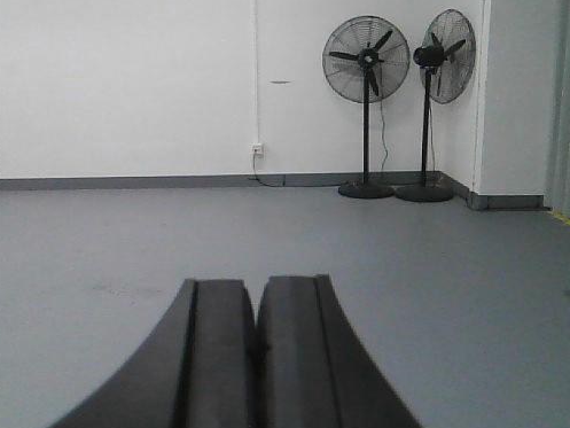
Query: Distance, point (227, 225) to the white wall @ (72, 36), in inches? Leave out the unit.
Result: 75.2
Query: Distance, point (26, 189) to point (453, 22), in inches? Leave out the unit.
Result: 131.4
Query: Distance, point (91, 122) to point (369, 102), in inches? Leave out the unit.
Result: 81.8
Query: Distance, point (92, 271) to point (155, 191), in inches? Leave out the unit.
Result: 62.3
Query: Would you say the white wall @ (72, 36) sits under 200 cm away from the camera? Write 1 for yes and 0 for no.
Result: 0
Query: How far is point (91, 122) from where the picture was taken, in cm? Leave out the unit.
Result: 415.7
